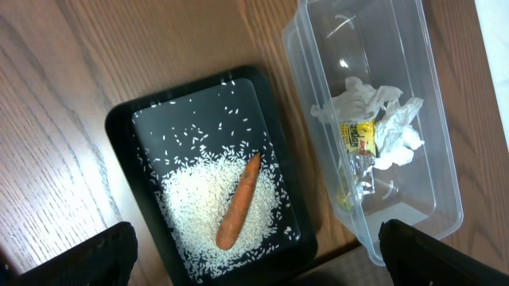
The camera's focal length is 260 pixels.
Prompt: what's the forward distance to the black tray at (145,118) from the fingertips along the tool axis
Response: Roughly 22.7 cm ahead of the tips.

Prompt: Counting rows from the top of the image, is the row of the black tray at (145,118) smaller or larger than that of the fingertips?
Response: The row number is smaller for the black tray at (145,118).

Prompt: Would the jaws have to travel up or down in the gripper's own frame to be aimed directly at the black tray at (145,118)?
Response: Shift down.

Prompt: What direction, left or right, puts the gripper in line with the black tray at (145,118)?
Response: Left, as far as I can tell.

